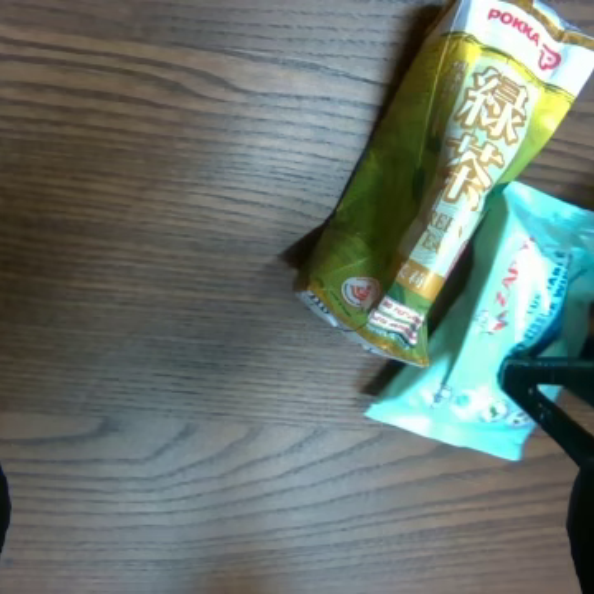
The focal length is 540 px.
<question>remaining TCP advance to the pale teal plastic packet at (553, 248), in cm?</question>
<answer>Around 13.1 centimeters to go.</answer>
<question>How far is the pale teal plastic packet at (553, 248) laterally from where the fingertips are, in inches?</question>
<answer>It comes to 4.4 inches right.</answer>
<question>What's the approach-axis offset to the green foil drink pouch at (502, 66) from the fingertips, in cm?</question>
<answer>The green foil drink pouch at (502, 66) is 11.7 centimeters ahead.</answer>
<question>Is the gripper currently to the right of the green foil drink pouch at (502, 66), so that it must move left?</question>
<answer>Nope</answer>
